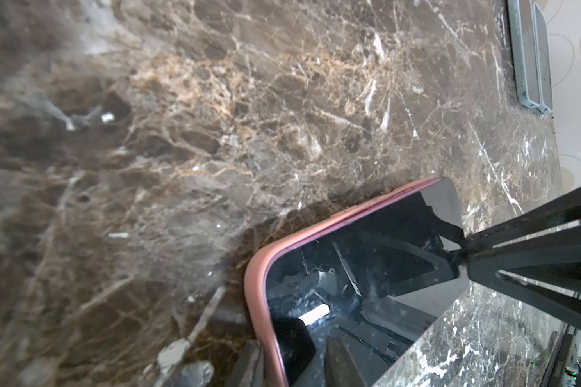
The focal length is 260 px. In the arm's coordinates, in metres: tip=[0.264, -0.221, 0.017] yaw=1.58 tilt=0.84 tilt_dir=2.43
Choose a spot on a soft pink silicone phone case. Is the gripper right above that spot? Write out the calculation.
Soft pink silicone phone case: at (266, 256)
Where the gripper would land: (290, 358)
Gap right in the image: about -0.010 m
Gap up in the image: about 0.034 m
Image right, in the arm's axes = (cos(yaw), sin(yaw)) = (cos(1.58), sin(1.58)) = (-0.009, 1.000)
Image up, in the arm's axes = (-sin(yaw), cos(yaw)) = (-1.000, -0.009)
Move = gap right * image right + gap up * image up = -0.010 * (-0.009, 1.000) + 0.034 * (-1.000, -0.009) = (-0.034, -0.010) m
Goal = tip + move = (0.264, -0.221) + (-0.034, -0.010) = (0.230, -0.231) m
Length of the move = sqrt((-0.034)^2 + (-0.010)^2) = 0.035 m
Lined up (within 0.02 m)? 0.035 >= 0.02, so no
